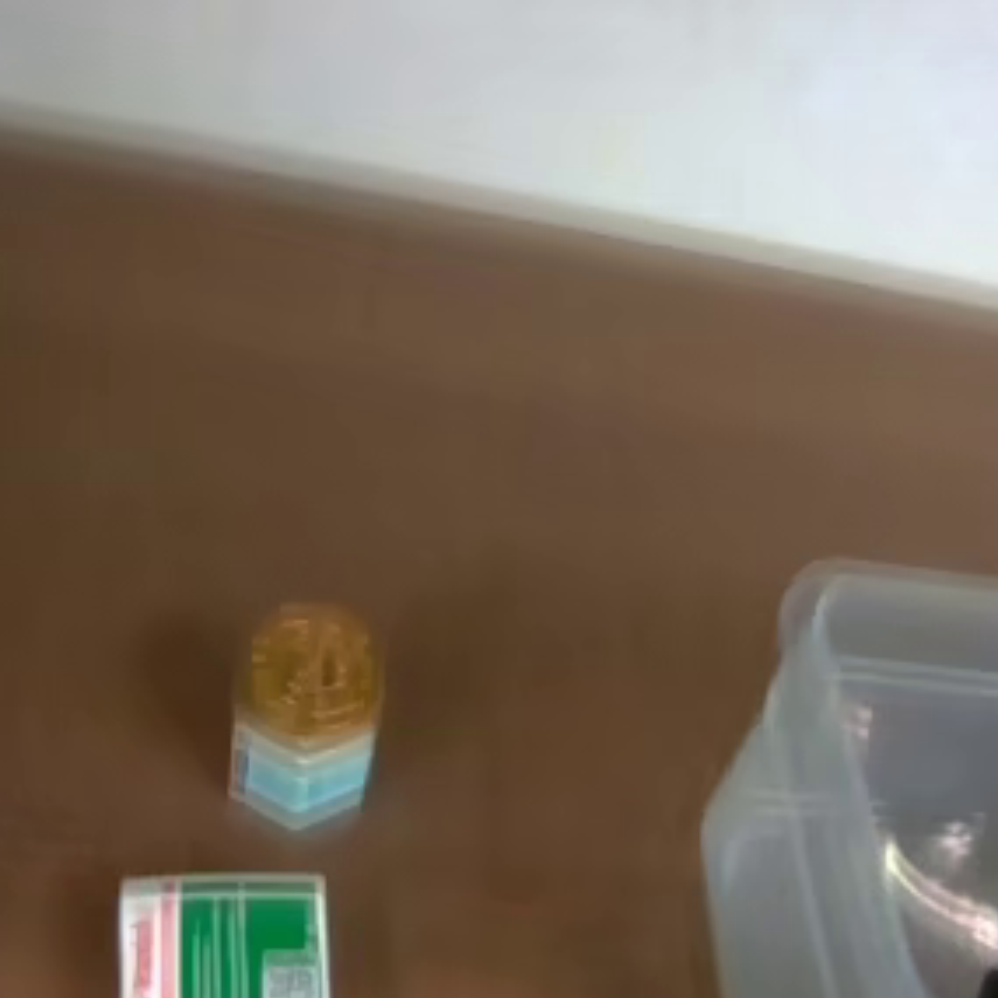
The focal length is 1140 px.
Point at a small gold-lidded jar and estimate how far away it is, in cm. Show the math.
Position in the image: (306, 695)
Opposite edges: (300, 828), (313, 608)
Apparent span = sqrt((313 - 300)**2 + (828 - 608)**2) = 220 px
Actual span ~ 6.3 cm
Distance = focal length * actual span / apparent span = 1140 * 6.3 / 220 = 32.6 cm
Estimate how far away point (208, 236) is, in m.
0.53
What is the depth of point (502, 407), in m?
0.48
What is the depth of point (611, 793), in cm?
35.9
